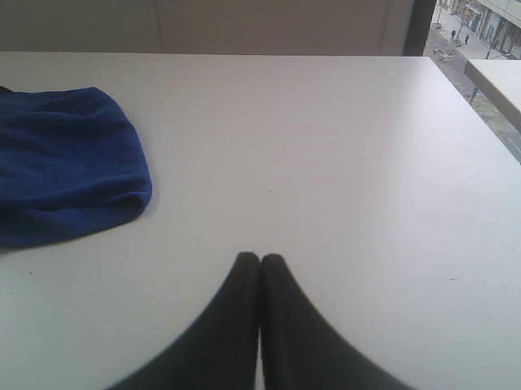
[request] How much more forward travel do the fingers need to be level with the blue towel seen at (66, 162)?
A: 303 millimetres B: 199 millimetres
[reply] A
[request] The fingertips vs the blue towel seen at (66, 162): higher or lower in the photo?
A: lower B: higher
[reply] A
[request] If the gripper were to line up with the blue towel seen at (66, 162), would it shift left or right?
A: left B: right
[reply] A
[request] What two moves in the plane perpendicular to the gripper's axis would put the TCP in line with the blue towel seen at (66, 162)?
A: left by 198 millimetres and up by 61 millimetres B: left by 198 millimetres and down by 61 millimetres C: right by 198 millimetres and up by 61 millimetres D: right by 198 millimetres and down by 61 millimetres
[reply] B
